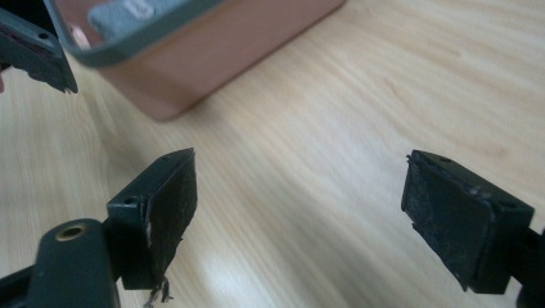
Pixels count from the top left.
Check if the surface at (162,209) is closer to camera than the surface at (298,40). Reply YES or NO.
YES
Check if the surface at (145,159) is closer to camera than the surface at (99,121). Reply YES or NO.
YES
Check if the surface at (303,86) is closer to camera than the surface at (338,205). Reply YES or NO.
NO
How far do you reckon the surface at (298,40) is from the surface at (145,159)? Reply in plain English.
The straight-line distance between the surface at (298,40) and the surface at (145,159) is 0.183 metres.
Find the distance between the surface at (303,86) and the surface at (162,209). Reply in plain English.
The 3D distance between the surface at (303,86) and the surface at (162,209) comes to 0.195 metres.
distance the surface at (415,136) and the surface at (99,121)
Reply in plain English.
The direct distance between the surface at (415,136) and the surface at (99,121) works out to 0.285 metres.
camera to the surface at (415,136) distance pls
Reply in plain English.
From where the picture was taken, the surface at (415,136) is about 0.196 metres away.
